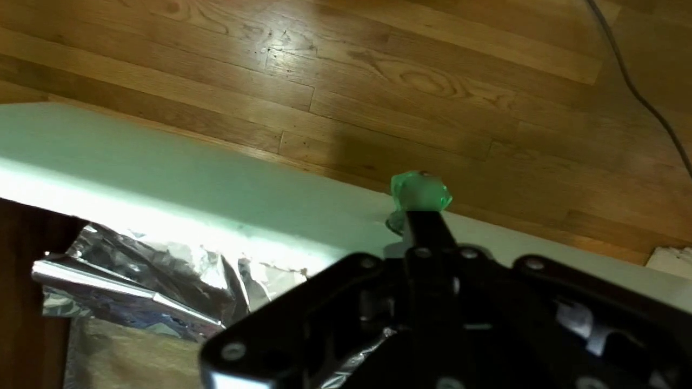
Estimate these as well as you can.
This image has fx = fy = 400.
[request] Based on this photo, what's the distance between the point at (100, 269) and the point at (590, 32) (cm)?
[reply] Roughly 95.6cm.
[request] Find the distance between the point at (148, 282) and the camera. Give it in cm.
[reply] Roughly 23.9cm.
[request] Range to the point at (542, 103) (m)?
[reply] Roughly 0.867m.
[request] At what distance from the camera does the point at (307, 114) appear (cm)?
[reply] Roughly 91.9cm.
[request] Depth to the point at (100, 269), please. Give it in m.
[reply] Roughly 0.229m.
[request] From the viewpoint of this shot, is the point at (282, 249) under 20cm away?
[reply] Yes.
